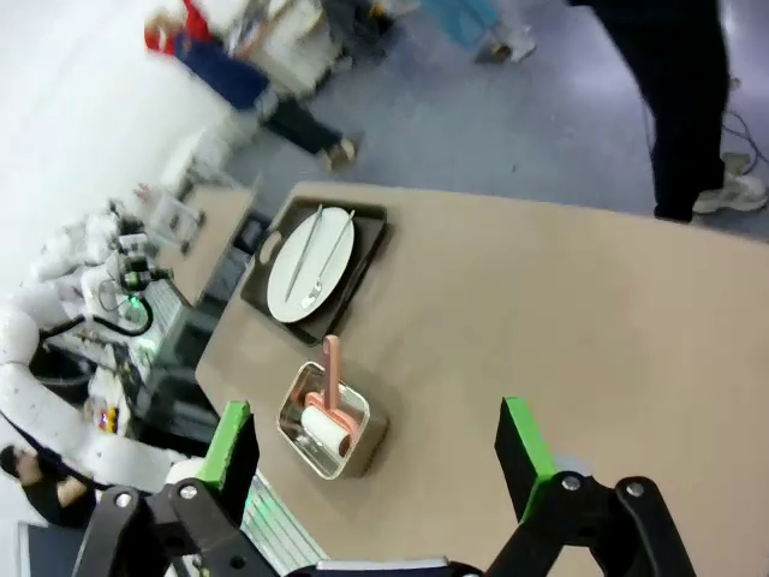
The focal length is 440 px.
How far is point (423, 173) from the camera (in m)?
2.31
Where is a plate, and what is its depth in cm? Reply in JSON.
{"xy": [311, 262], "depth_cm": 87.9}
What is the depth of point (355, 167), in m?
2.82
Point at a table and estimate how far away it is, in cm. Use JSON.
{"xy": [542, 314], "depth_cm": 51.1}
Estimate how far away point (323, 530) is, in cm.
58.3
